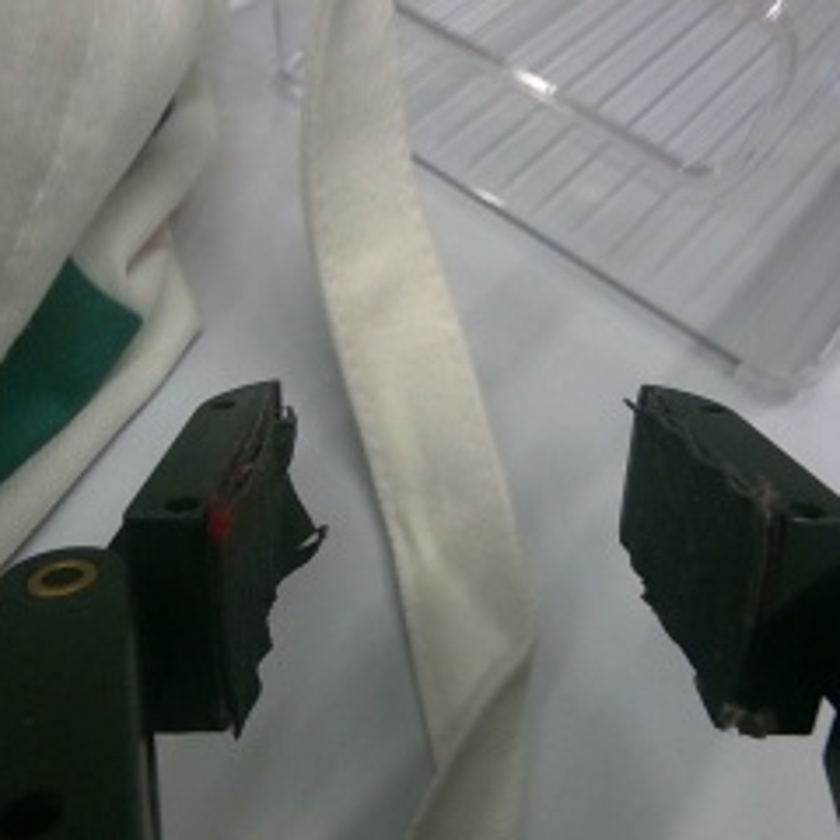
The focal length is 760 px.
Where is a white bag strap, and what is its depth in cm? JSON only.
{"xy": [390, 309], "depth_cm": 13.9}
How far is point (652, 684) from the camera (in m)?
0.128
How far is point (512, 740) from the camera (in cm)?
12.0
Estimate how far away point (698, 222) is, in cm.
18.4
